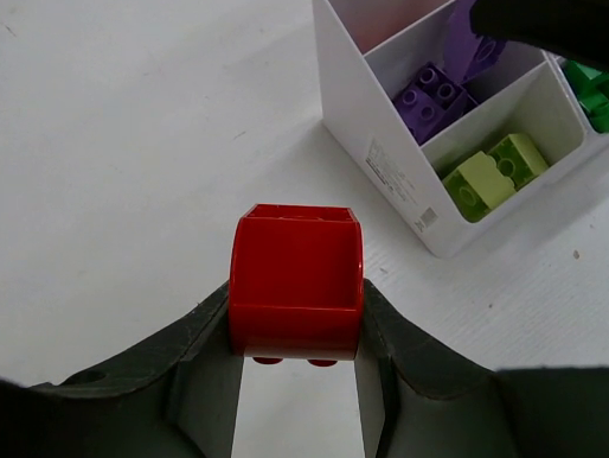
- camera range gap the point at 39,67 over the point at 345,63: 5.2 inches.
- more distant of the tray near 377,148 / the red lego near 294,277: The tray.
- camera range to the point at 232,394: 4.9 inches.
- the point at 173,207 z-depth: 13.3 inches.
